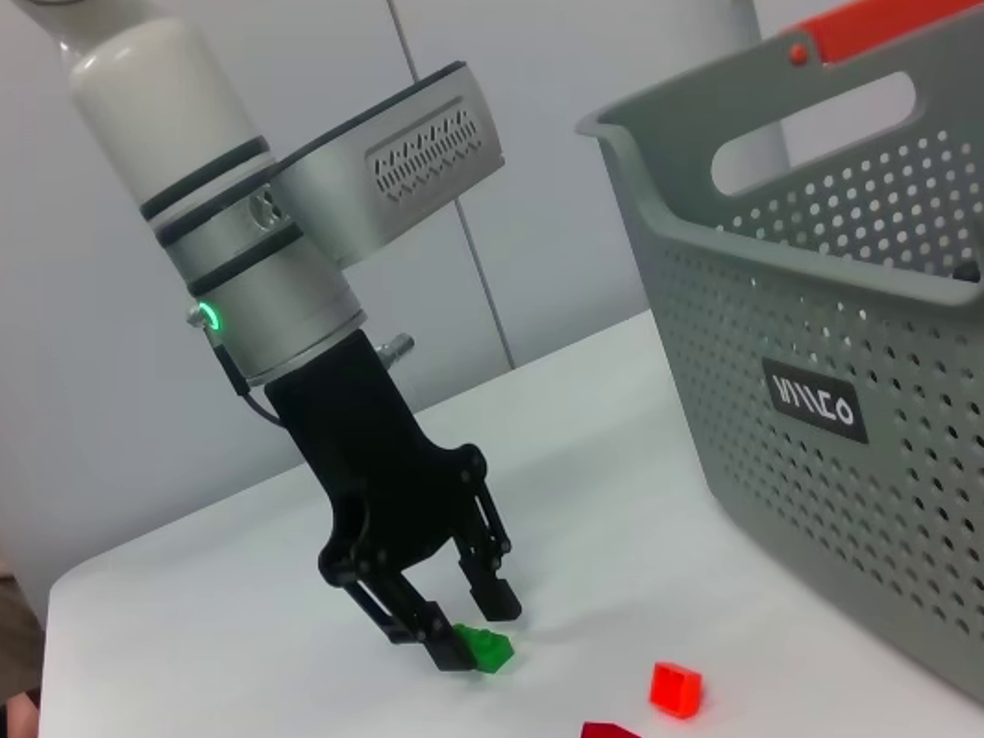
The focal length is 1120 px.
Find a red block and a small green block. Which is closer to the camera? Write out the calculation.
Red block: at (677, 687), depth ~ 42.4 cm
Small green block: at (492, 650), depth ~ 49.6 cm
Depths: 42.4 < 49.6
Closer: red block
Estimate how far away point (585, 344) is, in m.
0.828
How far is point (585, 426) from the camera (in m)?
0.693
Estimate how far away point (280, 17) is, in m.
0.752
